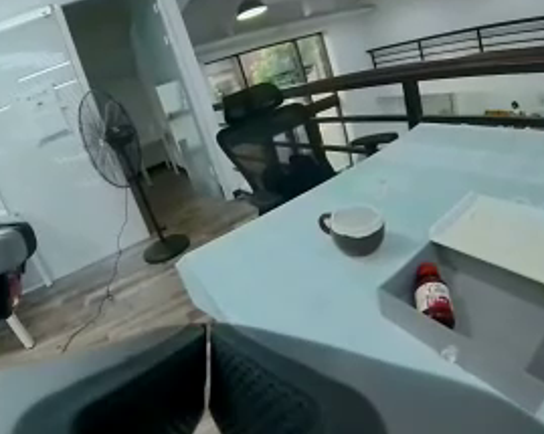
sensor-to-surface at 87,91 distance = 2.13 meters
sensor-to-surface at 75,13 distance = 2.20 meters
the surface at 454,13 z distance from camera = 5.10 meters
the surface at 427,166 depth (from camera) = 0.82 meters
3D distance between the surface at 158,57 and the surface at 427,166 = 3.18 meters
